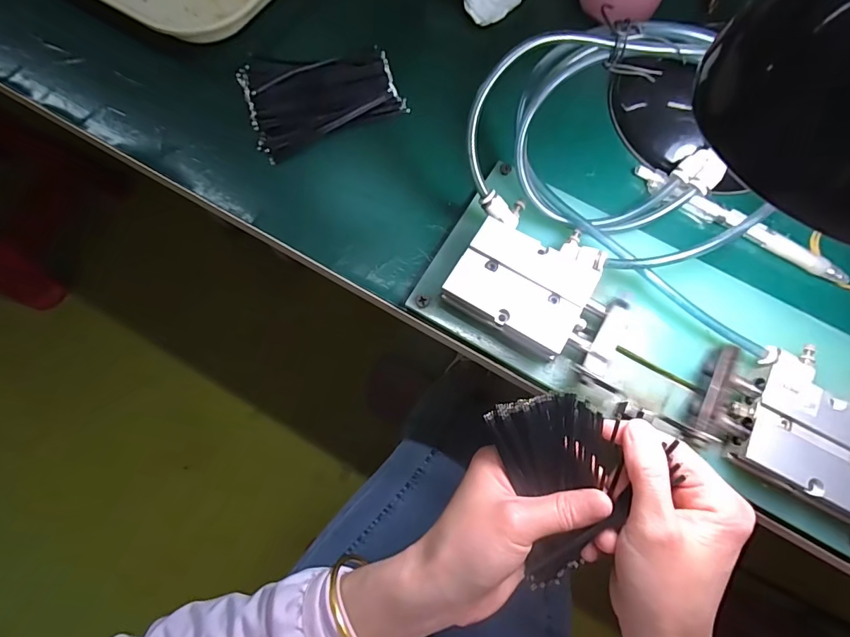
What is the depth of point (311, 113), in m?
0.303
